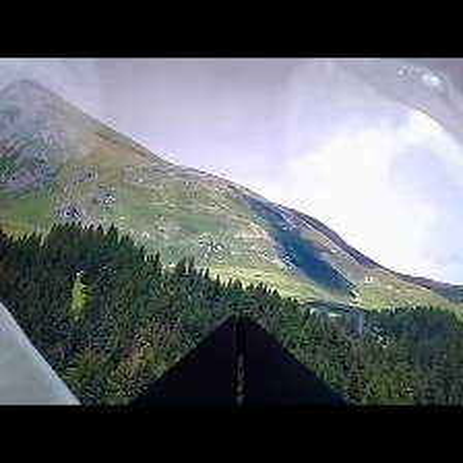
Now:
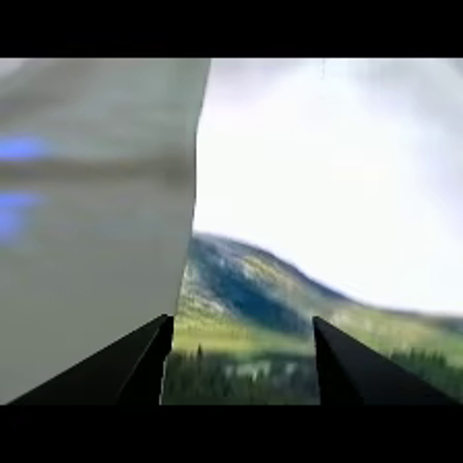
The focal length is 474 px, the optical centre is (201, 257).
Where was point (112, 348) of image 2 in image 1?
on the gripper
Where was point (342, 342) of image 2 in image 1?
on the gripper
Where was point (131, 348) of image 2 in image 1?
on the gripper
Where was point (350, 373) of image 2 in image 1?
on the gripper
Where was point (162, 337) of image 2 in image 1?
on the gripper
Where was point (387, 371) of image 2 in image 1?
on the gripper
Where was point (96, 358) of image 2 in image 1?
on the gripper
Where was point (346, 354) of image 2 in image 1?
on the gripper
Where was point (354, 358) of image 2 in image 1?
on the gripper
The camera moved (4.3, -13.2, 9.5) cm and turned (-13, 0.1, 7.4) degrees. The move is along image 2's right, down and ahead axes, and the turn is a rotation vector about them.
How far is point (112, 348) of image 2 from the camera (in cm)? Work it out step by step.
Same point in image 1: it moves with the camera, so can't triangulate
Depth by eye ≈ 13.4 cm
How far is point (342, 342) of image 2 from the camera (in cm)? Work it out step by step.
Same point in image 1: it moves with the camera, so can't triangulate
Depth by eye ≈ 14.0 cm
